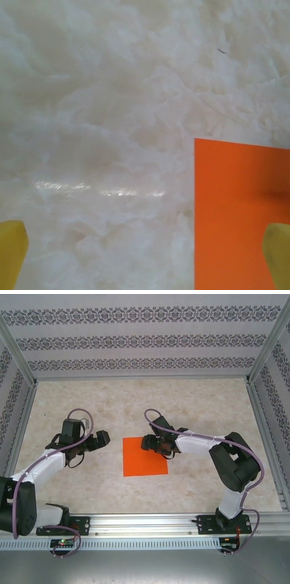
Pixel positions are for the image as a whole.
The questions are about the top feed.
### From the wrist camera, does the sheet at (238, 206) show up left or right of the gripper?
right

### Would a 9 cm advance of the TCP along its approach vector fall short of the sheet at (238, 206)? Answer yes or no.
Yes

